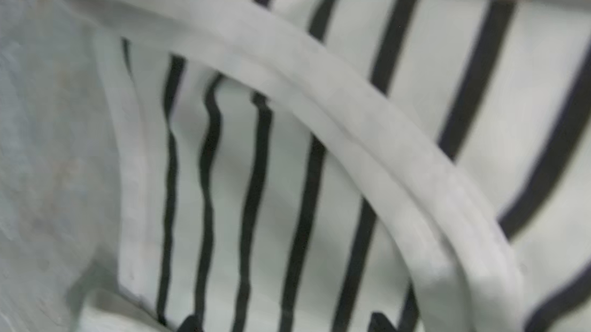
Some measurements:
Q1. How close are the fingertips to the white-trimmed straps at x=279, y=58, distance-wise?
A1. 6.7 cm

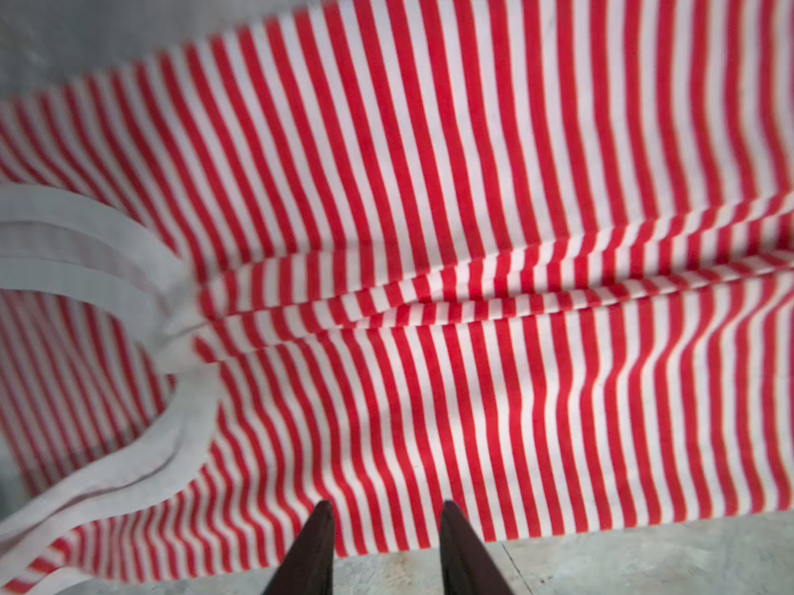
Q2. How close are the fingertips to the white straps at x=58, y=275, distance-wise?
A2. 16.8 cm

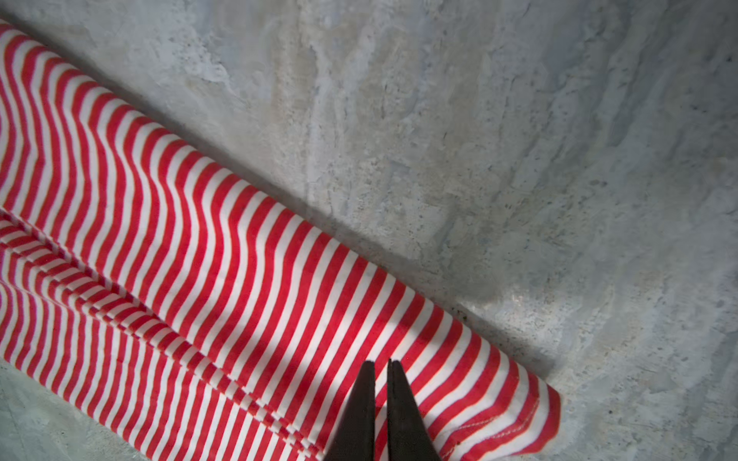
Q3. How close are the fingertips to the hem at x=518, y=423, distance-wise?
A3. 6.1 cm

